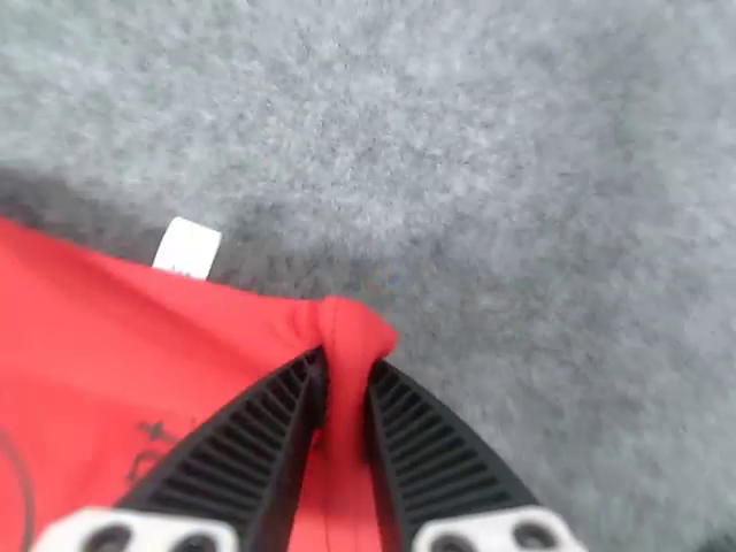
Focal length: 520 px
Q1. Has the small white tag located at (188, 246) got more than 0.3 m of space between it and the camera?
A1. Nope

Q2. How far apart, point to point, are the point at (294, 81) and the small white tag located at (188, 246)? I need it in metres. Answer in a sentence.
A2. The point at (294, 81) and the small white tag located at (188, 246) are 0.063 m apart.

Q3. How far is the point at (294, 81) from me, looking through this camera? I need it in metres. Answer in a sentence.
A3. From where the picture was taken, the point at (294, 81) is about 0.168 m away.

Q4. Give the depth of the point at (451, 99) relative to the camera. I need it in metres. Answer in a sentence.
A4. Relative to the camera, the point at (451, 99) sits at a depth of 0.174 m.

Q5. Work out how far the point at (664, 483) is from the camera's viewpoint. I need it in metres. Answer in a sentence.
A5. The point at (664, 483) lies at roughly 0.191 m from the camera.

